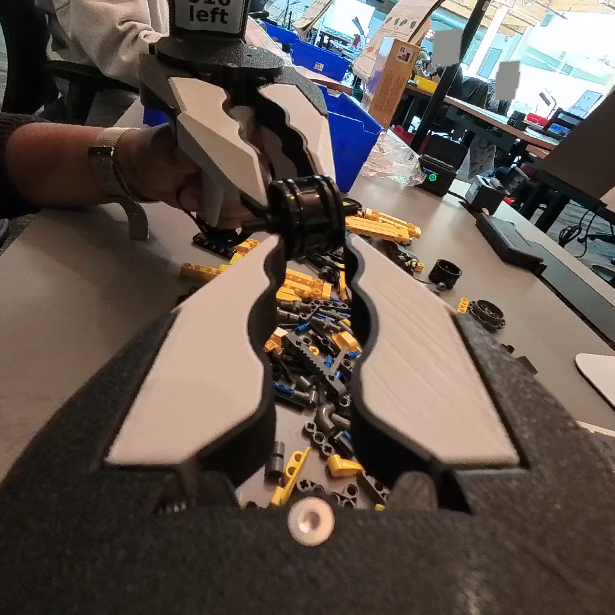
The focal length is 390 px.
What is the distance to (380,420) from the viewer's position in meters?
0.072

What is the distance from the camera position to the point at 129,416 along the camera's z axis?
7.3 cm

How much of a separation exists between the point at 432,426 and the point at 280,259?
6.9cm

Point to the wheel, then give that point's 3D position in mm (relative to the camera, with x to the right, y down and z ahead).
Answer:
(304, 211), at (-1, -34, 134)

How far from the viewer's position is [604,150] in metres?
0.342

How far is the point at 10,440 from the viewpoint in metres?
0.181

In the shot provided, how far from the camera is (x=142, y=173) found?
0.896 feet

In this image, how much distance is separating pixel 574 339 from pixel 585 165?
186 millimetres

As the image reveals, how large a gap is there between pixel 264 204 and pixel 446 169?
63.1 cm

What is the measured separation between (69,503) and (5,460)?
14.9 centimetres

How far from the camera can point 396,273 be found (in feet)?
0.358

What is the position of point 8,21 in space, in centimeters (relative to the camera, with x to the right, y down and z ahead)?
(-66.6, -64.8, 84.6)

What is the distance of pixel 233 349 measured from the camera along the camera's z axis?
0.087m

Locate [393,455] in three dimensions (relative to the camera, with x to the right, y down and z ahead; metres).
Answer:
(0.016, 0.026, 0.072)

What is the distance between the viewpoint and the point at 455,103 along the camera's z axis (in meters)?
2.835
